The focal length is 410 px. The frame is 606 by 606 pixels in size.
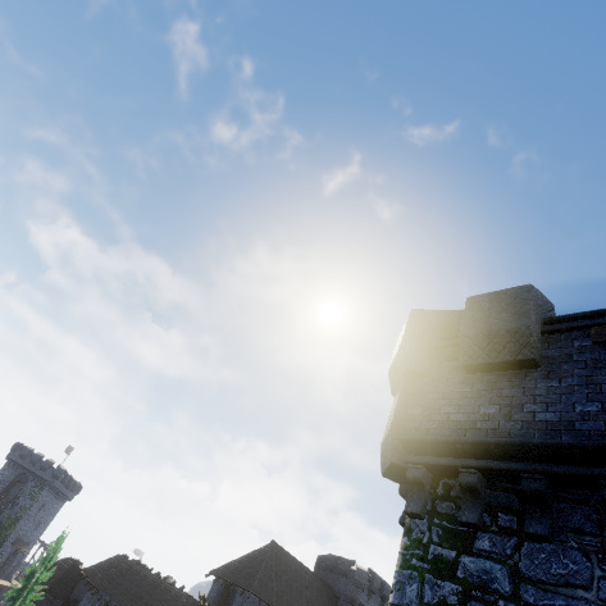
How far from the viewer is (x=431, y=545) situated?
24.7 ft

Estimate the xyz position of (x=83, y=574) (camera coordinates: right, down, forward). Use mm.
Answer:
(-26131, 31992, 47934)

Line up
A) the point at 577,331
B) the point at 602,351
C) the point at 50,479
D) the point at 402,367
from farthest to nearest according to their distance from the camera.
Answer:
the point at 50,479 > the point at 402,367 > the point at 577,331 > the point at 602,351

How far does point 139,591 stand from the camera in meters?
36.9

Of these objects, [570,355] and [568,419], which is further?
[570,355]

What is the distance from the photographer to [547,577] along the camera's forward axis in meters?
6.32

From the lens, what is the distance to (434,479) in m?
8.31

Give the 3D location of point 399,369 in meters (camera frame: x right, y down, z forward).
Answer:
(2.21, 1.54, 10.12)

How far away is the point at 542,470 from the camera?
6916mm

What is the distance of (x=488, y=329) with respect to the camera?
28.7ft

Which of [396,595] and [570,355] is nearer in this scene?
[396,595]

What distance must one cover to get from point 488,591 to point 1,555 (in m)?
86.3

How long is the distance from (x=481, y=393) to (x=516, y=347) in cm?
111

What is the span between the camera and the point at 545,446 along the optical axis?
23.1 feet

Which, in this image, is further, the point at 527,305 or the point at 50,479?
the point at 50,479

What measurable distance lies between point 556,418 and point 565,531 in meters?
1.62

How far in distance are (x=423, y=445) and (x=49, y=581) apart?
5710 centimetres

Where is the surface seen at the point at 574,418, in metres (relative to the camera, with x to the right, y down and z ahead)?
(4.25, 1.80, 7.11)

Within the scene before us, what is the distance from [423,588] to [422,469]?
1854mm

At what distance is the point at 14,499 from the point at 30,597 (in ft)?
116

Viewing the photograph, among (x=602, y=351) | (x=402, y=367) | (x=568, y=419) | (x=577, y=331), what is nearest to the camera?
(x=568, y=419)

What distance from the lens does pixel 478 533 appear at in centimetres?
722

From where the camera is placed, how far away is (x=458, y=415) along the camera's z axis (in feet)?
27.6
